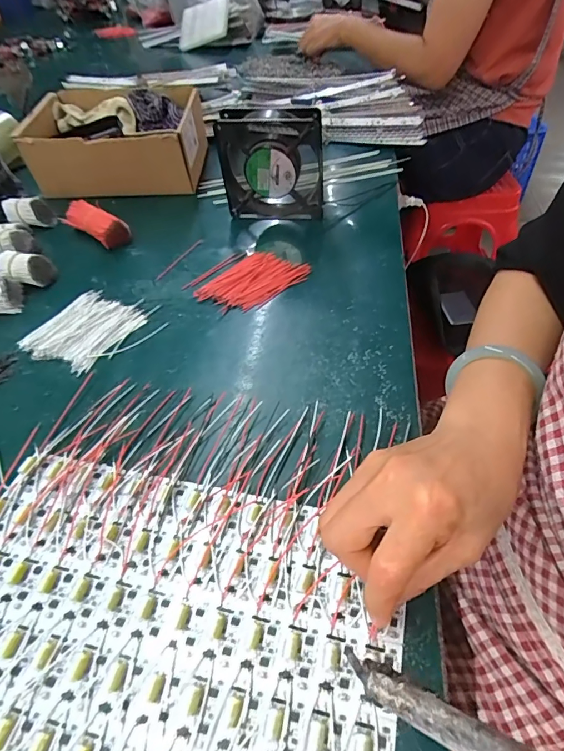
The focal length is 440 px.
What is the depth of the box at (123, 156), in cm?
63.0
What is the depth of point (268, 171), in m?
0.51
